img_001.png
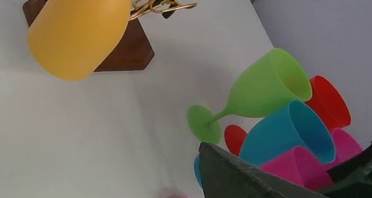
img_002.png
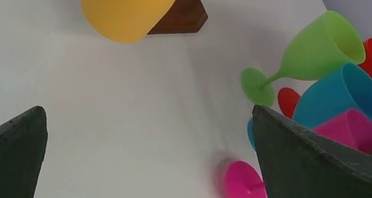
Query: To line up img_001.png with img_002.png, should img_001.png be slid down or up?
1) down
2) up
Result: 2) up
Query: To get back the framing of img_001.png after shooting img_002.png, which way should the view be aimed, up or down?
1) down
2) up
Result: 2) up
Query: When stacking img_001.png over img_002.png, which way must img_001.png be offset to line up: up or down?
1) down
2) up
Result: 2) up
